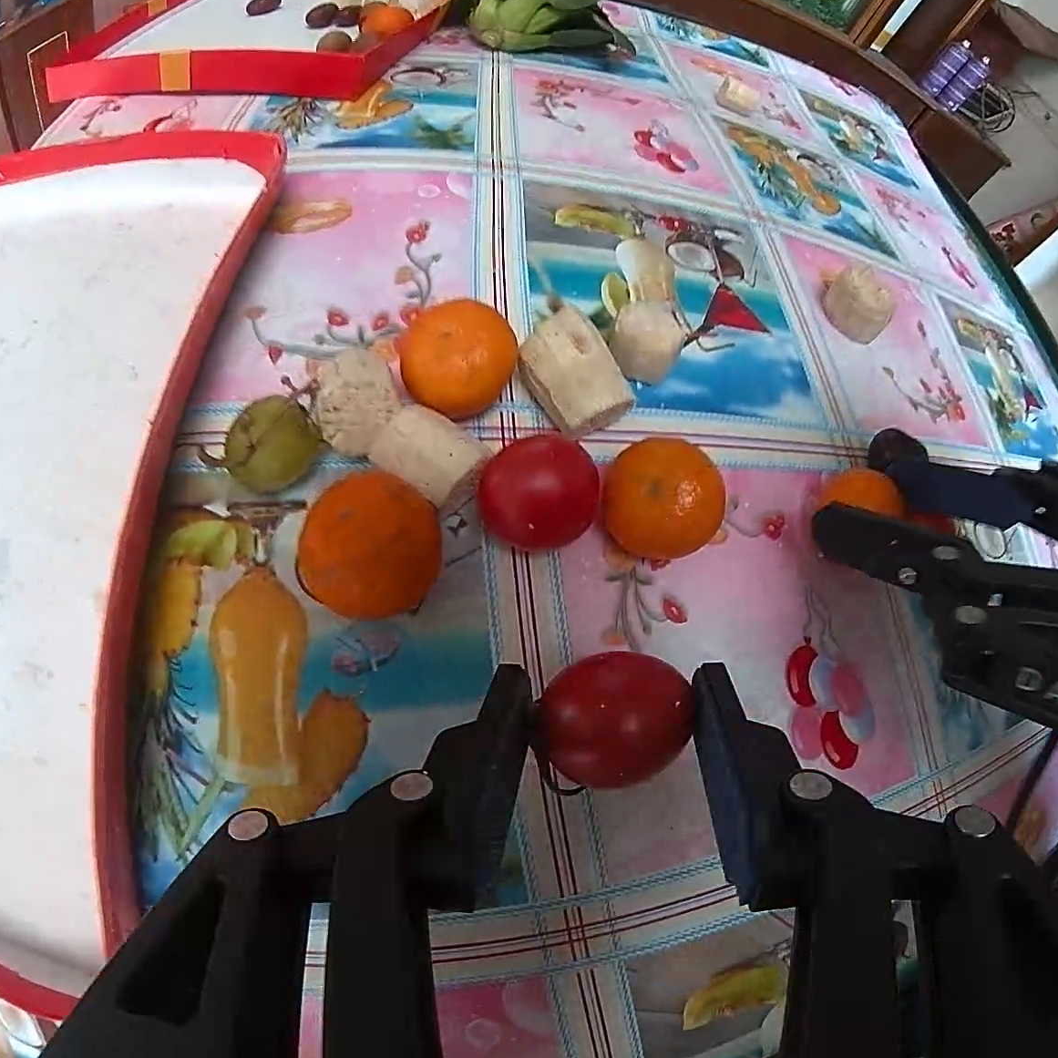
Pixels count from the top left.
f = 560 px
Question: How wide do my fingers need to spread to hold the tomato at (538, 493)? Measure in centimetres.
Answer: 3.2 centimetres

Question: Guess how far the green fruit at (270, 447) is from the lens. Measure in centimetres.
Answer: 12.5 centimetres

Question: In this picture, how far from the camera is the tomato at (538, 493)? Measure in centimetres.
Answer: 14.1 centimetres

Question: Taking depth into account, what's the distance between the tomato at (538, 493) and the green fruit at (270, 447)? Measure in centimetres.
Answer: 7.3 centimetres

